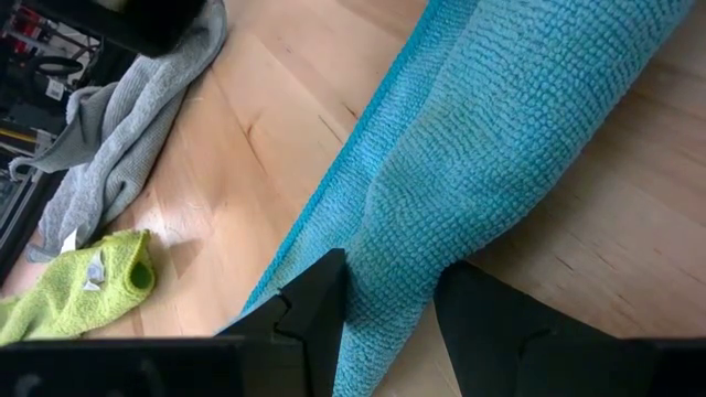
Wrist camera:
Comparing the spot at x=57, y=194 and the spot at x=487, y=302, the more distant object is the spot at x=57, y=194.
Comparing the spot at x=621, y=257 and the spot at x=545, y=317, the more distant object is the spot at x=621, y=257.
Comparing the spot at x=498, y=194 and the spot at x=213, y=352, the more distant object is the spot at x=498, y=194.
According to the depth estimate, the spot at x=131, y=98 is 11 inches from the camera.
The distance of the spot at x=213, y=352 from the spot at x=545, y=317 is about 2 inches.
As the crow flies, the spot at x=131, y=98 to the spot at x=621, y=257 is 13 inches.
